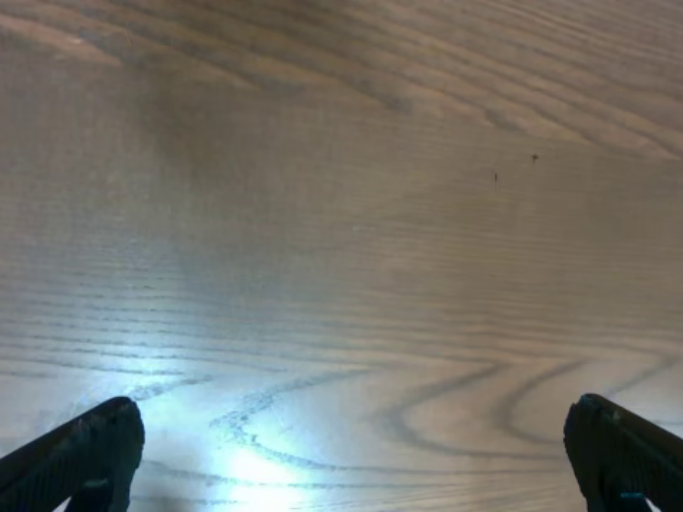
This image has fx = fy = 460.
What depth does the camera see the spot at <261, 107> at?
A. 633 mm B. 289 mm C. 60 mm D. 132 mm
B.
What's the camera's distance to the spot at <286, 343>?
A. 308 mm B. 620 mm
A.
Which is closest to the camera between the spot at <636, 162> and the spot at <262, 286>?
A. the spot at <636, 162> B. the spot at <262, 286>
B.
Where along the depth axis is the spot at <177, 219>, counting from the camera?
A. 133 mm B. 281 mm
B.
Where along the depth axis is the spot at <115, 188>, counting from the camera?
A. 270 mm B. 175 mm
A.
I want to know how far the spot at <123, 125> is from the camera.
A. 378 mm B. 268 mm
B.
